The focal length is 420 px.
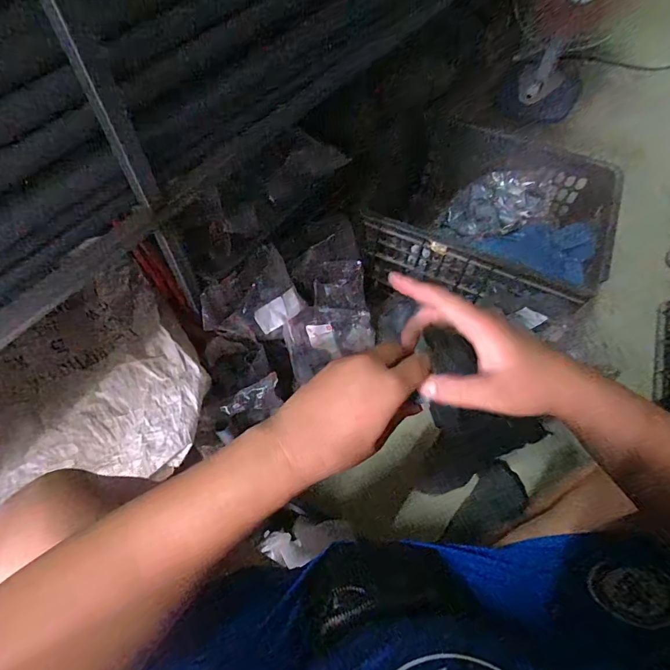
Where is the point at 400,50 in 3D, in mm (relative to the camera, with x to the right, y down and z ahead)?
(132, -571, 838)

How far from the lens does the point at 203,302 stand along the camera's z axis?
0.733 meters

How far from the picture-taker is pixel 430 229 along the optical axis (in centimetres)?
103.4

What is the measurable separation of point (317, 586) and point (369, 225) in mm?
626

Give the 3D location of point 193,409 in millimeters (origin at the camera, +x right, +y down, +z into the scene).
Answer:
(-214, 113, 633)

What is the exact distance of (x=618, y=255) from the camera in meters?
1.508

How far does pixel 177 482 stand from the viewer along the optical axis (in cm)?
28.3

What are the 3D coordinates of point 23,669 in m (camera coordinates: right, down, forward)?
(-0.165, 0.178, 0.222)

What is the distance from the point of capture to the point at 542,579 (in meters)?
0.407

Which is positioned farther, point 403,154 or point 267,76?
point 403,154

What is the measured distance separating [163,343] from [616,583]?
0.673m

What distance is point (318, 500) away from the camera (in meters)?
0.720

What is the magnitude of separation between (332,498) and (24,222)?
596mm

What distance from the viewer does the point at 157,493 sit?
0.281m

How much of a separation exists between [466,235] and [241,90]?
55.9 cm

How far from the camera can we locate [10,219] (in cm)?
47.4

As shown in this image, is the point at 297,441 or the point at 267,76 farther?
the point at 267,76

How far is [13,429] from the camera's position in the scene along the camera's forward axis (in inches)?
24.94

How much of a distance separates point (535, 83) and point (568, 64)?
13.2cm

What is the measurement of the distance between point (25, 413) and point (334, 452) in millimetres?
595

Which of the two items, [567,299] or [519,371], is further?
[567,299]

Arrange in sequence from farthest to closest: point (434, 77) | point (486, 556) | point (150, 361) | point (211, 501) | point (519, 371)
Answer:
point (434, 77) → point (150, 361) → point (486, 556) → point (519, 371) → point (211, 501)

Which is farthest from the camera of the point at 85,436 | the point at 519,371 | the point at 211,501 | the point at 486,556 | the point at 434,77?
the point at 434,77
